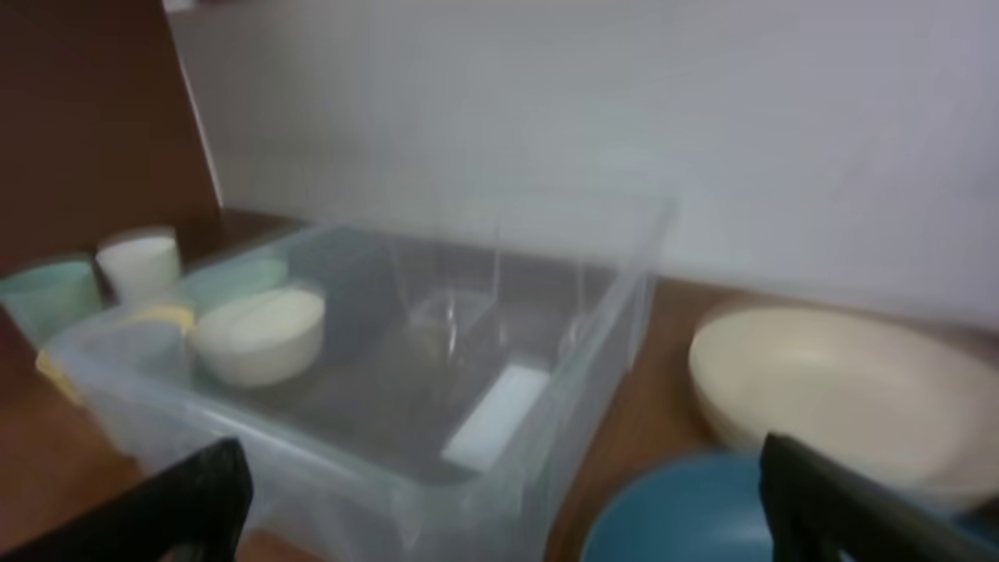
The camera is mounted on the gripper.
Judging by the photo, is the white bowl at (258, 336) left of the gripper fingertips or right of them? left
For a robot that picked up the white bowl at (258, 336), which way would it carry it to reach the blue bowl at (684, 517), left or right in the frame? right
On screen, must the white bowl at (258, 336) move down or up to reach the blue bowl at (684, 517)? down
